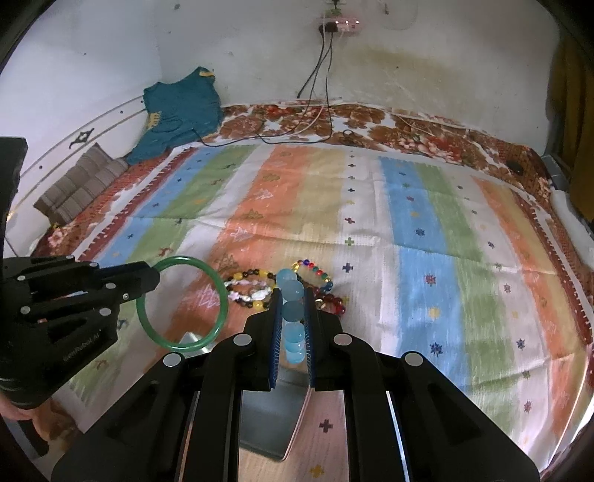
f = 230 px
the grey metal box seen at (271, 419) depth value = 0.194 metres
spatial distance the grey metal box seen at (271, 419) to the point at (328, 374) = 0.200 metres
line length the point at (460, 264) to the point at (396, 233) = 0.140 metres
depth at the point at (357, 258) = 0.357 metres
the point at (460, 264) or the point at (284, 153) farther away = the point at (284, 153)
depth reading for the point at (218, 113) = 0.869 metres
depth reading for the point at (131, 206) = 0.502 metres
